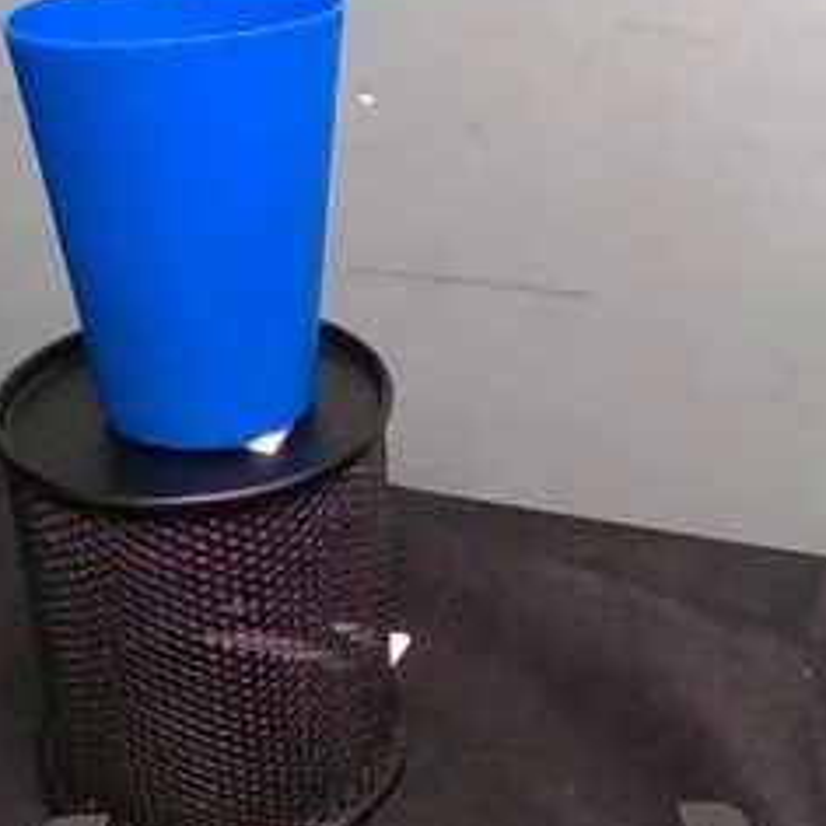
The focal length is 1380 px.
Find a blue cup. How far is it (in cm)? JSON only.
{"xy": [173, 89], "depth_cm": 22.8}
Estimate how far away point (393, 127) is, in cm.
66.6
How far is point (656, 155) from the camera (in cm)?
62.2
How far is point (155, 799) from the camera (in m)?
0.292
